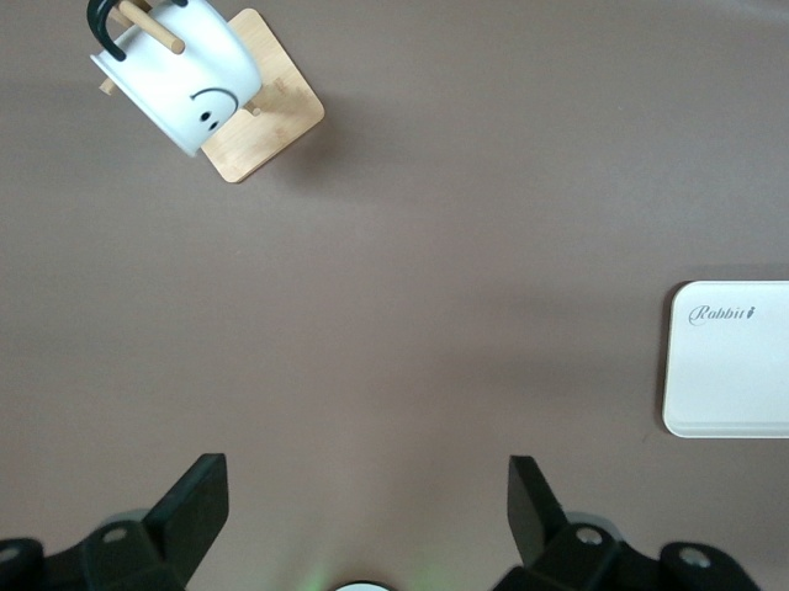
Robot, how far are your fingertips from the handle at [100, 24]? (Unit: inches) around 13.1in
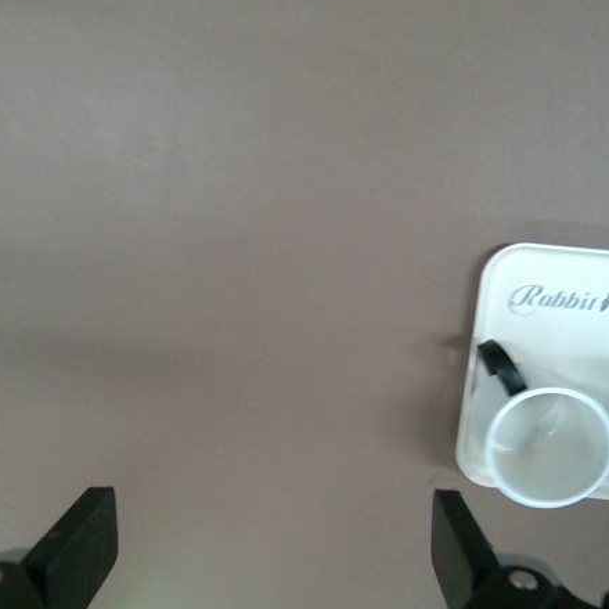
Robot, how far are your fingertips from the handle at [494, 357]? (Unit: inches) around 11.7in
